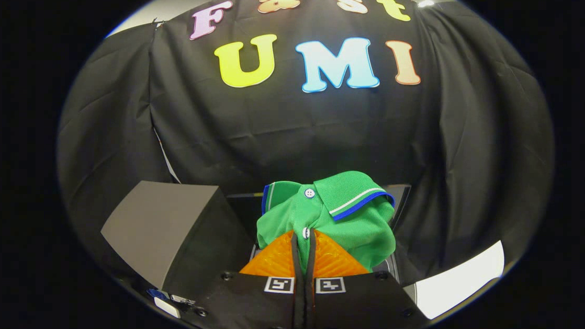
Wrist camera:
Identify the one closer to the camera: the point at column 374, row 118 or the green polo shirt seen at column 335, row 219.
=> The green polo shirt seen at column 335, row 219.
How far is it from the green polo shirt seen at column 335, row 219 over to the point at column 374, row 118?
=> Roughly 772 millimeters.
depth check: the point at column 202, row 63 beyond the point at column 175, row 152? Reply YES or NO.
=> NO.
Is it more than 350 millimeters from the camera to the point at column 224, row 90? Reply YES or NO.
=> YES.
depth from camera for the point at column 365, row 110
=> Roughly 722 millimeters.
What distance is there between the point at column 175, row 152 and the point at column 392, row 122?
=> Roughly 1217 millimeters.
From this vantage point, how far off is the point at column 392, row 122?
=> Roughly 740 millimeters.
